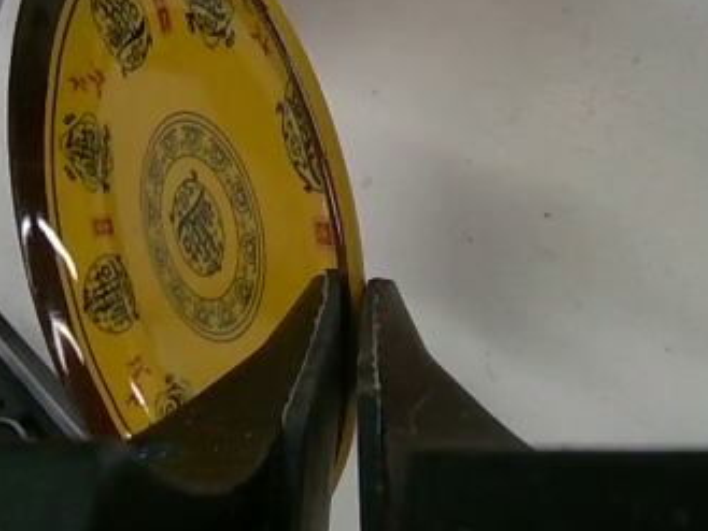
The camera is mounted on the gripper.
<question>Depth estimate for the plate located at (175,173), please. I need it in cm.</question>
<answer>20.0cm</answer>
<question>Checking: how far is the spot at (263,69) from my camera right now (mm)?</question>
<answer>162mm</answer>
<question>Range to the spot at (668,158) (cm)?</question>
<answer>30.4cm</answer>
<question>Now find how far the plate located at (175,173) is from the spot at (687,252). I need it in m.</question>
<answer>0.188m</answer>
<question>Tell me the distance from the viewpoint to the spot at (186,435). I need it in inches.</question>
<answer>3.2in</answer>
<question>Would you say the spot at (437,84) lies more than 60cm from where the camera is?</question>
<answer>no</answer>
